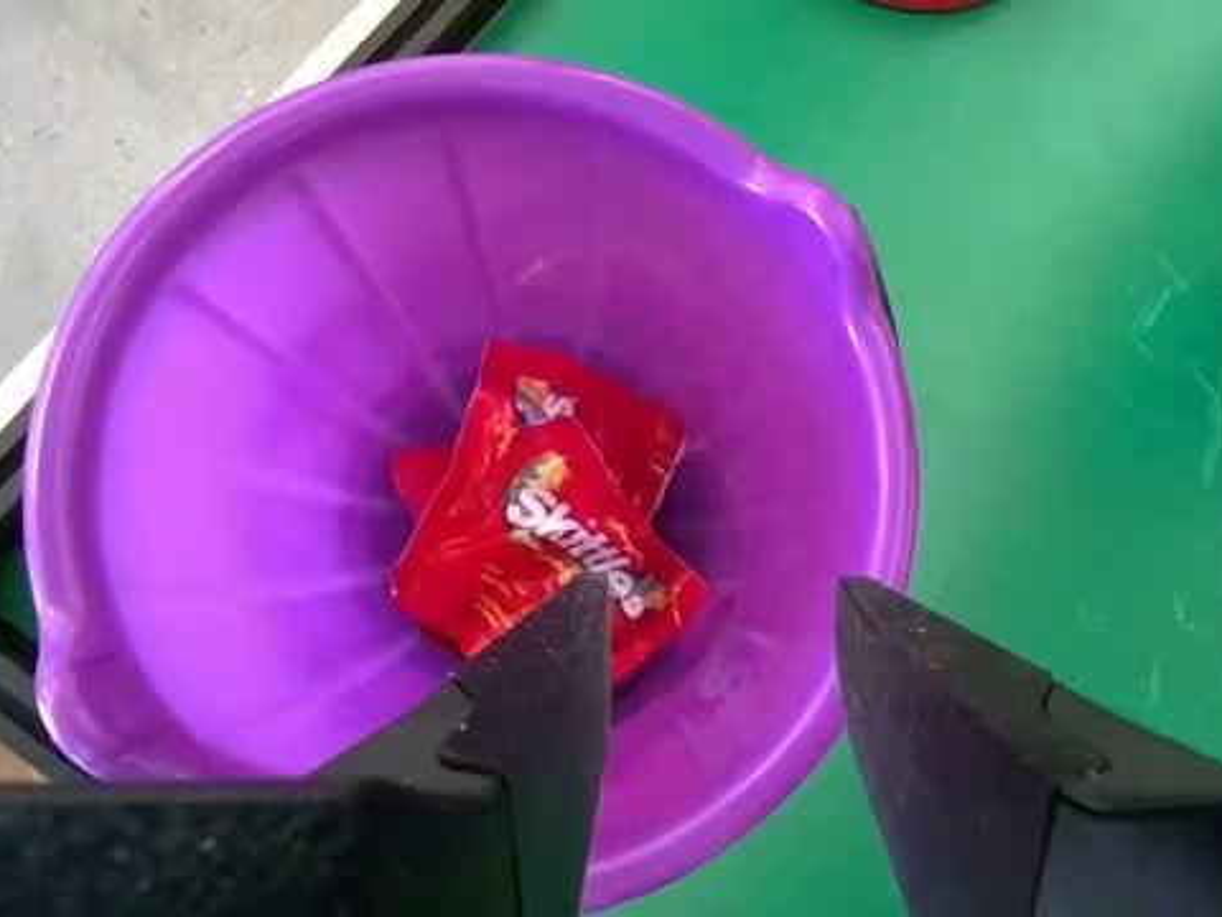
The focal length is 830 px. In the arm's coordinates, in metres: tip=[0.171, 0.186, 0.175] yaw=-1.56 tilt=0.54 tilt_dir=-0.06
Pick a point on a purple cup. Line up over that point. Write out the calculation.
Purple cup: at (472, 199)
Spot straight below the gripper: (670, 617)
Offset right in the picture ≈ -0.051 m
Offset up in the picture ≈ 0.098 m
Picture right, in the arm's axes = (cos(yaw), sin(yaw)) = (cos(-1.56), sin(-1.56)) = (0.011, -1.000)
Picture up, in the arm's axes = (-sin(yaw), cos(yaw)) = (1.000, 0.011)
Move = offset right · picture right + offset up · picture up = -0.051 · (0.011, -1.000) + 0.098 · (1.000, 0.011) = (0.097, 0.052) m
Goal = tip + move = (0.171, 0.186) + (0.097, 0.052) = (0.268, 0.238) m
Distance to move = √(0.097² + 0.052²) = 0.110 m
Already lined up (within 0.02 m)? 0.110 ≥ 0.02, so no
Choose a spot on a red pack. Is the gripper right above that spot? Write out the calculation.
Red pack: at (528, 520)
Spot straight below the gripper: (670, 617)
Offset right in the picture ≈ -0.040 m
Offset up in the picture ≈ 0.026 m
Picture right, in the arm's axes = (cos(yaw), sin(yaw)) = (cos(-1.56), sin(-1.56)) = (0.011, -1.000)
Picture up, in the arm's axes = (-sin(yaw), cos(yaw)) = (1.000, 0.011)
Move = offset right · picture right + offset up · picture up = -0.040 · (0.011, -1.000) + 0.026 · (1.000, 0.011) = (0.026, 0.040) m
Goal = tip + move = (0.171, 0.186) + (0.026, 0.040) = (0.197, 0.226) m
Distance to move = √(0.026² + 0.040²) = 0.048 m
Lined up (within 0.02 m)? 0.048 ≥ 0.02, so no
